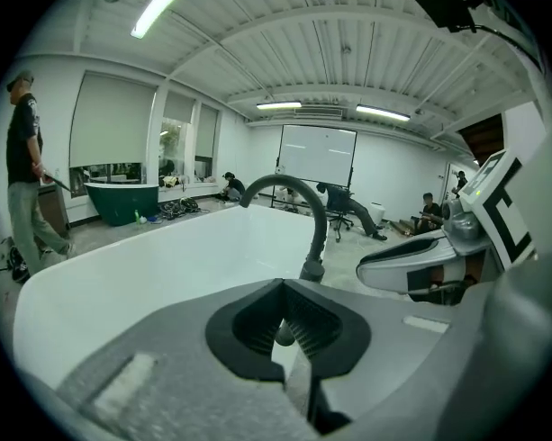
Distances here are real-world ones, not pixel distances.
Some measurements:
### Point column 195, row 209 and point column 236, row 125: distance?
9.4 ft

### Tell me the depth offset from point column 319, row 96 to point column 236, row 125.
By about 3.9 ft.

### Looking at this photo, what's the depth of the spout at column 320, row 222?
It's about 0.8 ft away.

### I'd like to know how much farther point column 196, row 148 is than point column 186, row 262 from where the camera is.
It's 7.1 ft deeper.

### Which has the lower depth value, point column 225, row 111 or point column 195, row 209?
Closer: point column 195, row 209

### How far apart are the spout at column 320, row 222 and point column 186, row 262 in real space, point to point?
Best guess: 2.4 ft.

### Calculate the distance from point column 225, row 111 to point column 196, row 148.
Just about 4.4 ft.

